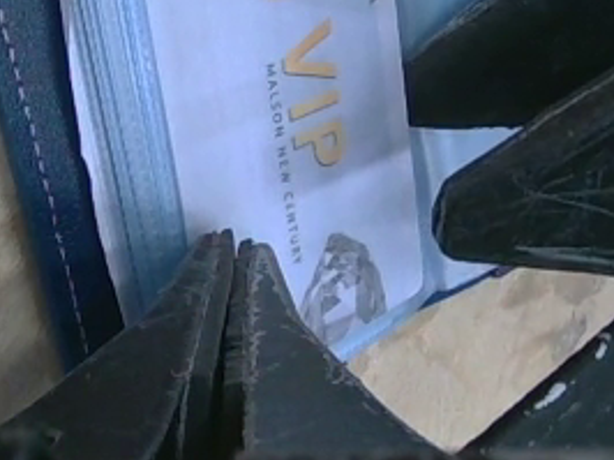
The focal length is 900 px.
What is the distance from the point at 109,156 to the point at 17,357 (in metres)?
0.036

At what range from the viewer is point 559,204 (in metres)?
0.141

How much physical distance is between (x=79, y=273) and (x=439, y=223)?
0.057m

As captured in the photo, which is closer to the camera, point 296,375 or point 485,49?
point 296,375

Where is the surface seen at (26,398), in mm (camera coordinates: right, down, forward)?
(-45, 27, 147)

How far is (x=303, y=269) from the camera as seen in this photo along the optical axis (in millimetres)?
166

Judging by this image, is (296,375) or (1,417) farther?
(1,417)

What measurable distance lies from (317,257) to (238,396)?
0.268 feet

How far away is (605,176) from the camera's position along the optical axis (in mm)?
138

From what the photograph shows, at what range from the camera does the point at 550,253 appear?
0.146m

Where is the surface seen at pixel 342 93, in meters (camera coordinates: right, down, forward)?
(0.006, -0.025, 0.163)

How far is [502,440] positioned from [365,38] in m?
0.123

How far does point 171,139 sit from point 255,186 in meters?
0.019

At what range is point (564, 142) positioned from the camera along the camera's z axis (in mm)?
135

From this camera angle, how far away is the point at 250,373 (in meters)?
0.092

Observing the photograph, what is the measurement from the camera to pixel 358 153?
169 millimetres

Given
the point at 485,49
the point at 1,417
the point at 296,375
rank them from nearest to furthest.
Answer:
the point at 296,375 → the point at 1,417 → the point at 485,49

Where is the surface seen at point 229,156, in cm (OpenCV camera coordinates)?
(-1.3, -1.2, 14.9)

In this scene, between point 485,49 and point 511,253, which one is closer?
point 511,253

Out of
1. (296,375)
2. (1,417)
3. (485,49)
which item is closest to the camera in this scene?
(296,375)

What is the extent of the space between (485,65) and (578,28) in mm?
19

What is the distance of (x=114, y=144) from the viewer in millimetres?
137

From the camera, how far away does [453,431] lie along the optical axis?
22.9cm
